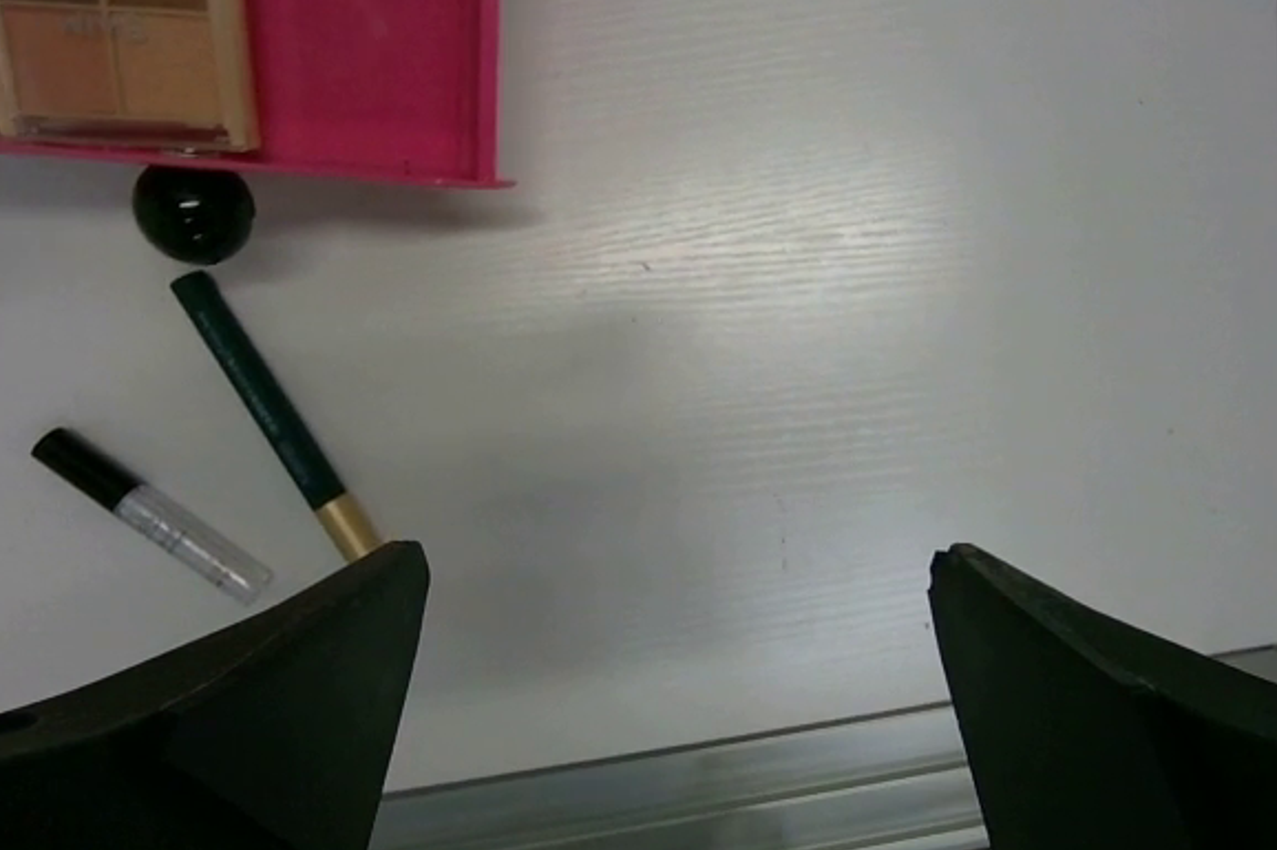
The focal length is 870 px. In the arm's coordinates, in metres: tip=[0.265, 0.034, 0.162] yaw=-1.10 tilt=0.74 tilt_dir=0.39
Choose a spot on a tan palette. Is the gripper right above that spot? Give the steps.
Tan palette: pixel (109, 38)
Going straight down, the gripper lands at: (646, 430)
Gap right in the image ≈ -0.143 m
Gap up in the image ≈ 0.116 m
Image right, in the arm's axes = (cos(yaw), sin(yaw)) = (cos(-1.10), sin(-1.10)) = (0.454, -0.891)
Image up, in the arm's axes = (-sin(yaw), cos(yaw)) = (0.891, 0.454)
Move = gap right · image right + gap up · image up = -0.143 · (0.454, -0.891) + 0.116 · (0.891, 0.454) = (0.038, 0.180) m
Goal = tip + move = (0.265, 0.034) + (0.038, 0.180) = (0.303, 0.214) m
Distance to move = √(0.038² + 0.180²) = 0.184 m
Lined up (within 0.02 m)? 0.184 ≥ 0.02, so no
